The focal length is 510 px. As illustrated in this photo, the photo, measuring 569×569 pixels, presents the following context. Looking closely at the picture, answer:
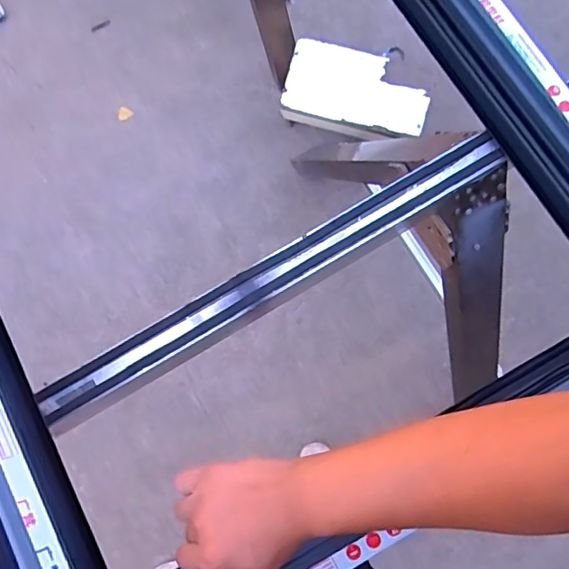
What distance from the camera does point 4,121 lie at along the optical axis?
62.26 inches

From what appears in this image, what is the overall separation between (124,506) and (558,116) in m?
1.281

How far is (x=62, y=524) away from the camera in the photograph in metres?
0.533

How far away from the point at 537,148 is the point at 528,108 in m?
0.045

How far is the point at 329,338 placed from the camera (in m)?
1.407

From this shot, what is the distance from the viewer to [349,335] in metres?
1.420

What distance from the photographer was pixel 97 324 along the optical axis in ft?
4.671

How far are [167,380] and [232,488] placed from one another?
39.49 inches

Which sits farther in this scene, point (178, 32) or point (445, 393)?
point (178, 32)

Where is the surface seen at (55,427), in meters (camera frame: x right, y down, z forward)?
(-0.256, 0.160, 0.577)

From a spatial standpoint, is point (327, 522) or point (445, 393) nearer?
point (327, 522)

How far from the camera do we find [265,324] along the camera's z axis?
1.388 m

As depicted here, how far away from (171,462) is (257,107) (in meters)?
1.047

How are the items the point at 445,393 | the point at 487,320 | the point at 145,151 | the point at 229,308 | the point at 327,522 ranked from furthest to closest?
the point at 145,151 > the point at 445,393 > the point at 487,320 > the point at 229,308 > the point at 327,522

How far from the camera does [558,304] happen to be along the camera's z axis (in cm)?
130.5

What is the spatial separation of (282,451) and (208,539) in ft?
3.155

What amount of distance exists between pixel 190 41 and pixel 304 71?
21.17 inches

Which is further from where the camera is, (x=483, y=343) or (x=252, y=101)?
(x=252, y=101)

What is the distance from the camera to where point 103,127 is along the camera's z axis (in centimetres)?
156.1

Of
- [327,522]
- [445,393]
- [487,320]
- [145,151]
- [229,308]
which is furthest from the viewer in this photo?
[145,151]

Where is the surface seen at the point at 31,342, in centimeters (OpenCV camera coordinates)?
(-70.7, 16.2, 143.6)

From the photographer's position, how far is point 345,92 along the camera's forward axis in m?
1.298

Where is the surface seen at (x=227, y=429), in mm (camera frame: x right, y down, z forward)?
(-152, 384, 1368)
